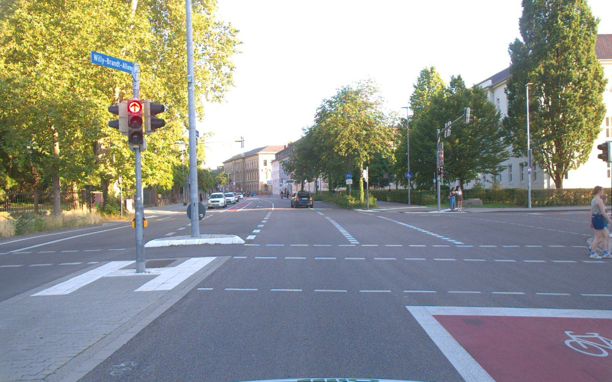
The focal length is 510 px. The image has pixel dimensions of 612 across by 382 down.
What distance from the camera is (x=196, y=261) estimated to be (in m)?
11.3

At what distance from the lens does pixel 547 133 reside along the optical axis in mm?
42332

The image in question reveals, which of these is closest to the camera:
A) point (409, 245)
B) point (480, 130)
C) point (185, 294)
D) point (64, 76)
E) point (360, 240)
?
point (185, 294)

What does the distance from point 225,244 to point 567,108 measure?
1291 inches

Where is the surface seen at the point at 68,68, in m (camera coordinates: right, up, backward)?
(-12.64, 5.96, -26.84)

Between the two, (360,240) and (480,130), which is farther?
(480,130)

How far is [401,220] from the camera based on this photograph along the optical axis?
25.9 m

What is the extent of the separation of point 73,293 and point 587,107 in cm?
4044

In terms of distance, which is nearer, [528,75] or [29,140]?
[29,140]

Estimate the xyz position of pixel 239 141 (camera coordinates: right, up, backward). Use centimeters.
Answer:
(-581, 360, -4160)

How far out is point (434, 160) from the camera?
45.4 m

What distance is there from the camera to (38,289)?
8.85 metres

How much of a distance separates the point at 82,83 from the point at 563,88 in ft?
116

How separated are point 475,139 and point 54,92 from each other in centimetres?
3227

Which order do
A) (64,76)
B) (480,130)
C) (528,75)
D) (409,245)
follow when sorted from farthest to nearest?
1. (480,130)
2. (528,75)
3. (64,76)
4. (409,245)

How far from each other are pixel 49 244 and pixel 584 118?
3648cm

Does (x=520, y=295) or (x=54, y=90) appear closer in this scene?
(x=520, y=295)

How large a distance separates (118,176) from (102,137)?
5782 mm

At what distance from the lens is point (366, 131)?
1684 inches

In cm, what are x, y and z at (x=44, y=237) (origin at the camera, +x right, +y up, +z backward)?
(-1084, -193, -2094)

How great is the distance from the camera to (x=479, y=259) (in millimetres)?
11917

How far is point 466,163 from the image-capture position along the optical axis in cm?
4525

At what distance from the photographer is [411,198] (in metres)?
48.2
